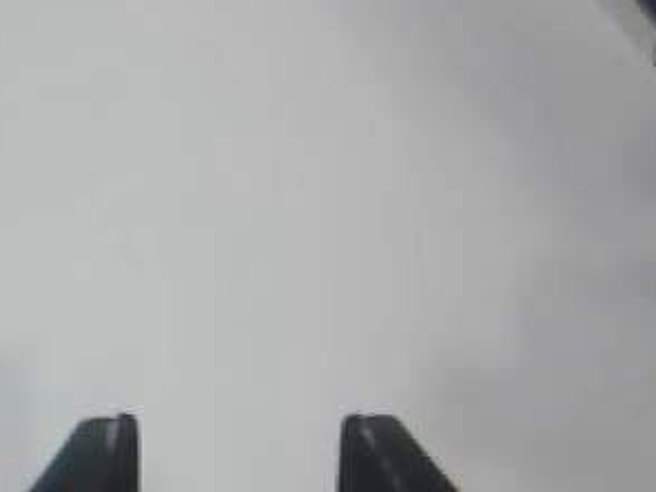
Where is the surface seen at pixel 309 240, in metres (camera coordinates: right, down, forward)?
(-0.007, -0.002, 0.403)

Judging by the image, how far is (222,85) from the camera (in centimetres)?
44.9

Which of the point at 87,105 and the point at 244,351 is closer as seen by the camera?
the point at 244,351

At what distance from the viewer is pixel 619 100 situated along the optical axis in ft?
1.43

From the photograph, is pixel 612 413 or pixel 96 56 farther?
pixel 96 56

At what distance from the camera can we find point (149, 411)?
1.198ft

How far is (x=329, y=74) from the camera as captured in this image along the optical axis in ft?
1.48

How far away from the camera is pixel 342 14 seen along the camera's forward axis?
470 mm

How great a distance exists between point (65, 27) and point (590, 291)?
24.7 centimetres

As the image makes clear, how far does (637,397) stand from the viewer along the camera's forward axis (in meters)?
0.37

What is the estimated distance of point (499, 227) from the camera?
1.330ft

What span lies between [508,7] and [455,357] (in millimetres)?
169

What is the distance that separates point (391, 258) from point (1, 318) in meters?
0.14

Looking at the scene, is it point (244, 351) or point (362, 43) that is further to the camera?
point (362, 43)

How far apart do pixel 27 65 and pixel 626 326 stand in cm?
26.2

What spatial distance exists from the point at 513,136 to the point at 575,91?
34 millimetres

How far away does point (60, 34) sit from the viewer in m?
0.47

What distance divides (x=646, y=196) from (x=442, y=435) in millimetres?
122

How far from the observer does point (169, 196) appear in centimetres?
41.6

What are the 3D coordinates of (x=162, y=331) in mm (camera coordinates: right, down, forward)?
(-58, 30, 383)

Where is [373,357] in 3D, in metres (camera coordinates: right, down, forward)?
(0.015, 0.038, 0.377)
